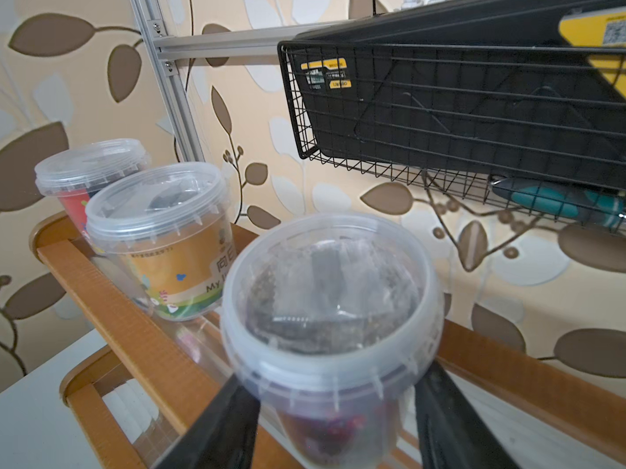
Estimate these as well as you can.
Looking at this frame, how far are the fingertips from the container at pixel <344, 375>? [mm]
Distance from the claw tips to the container at pixel <344, 375> is estimated at 25 millimetres.

